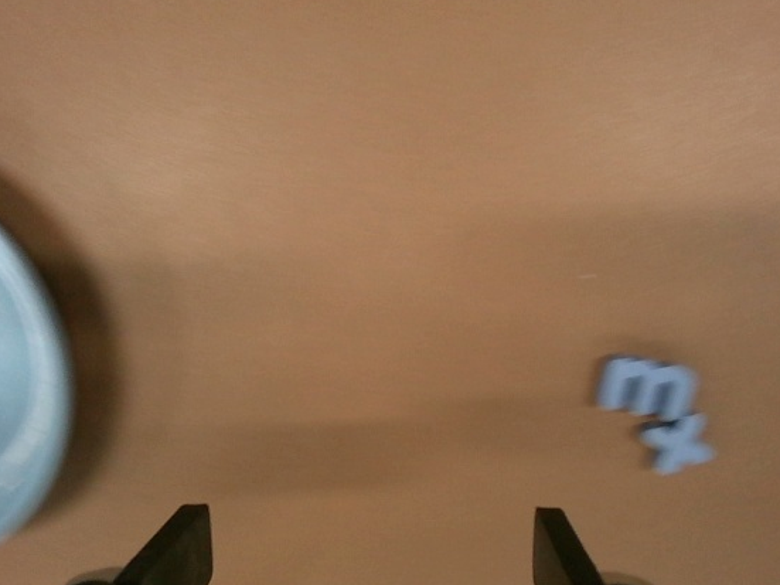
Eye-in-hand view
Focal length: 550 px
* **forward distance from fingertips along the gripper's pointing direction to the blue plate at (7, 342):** 9.1 cm
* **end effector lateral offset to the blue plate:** 17.4 cm to the left
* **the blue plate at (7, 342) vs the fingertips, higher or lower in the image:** Higher
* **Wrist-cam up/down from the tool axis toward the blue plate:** Up
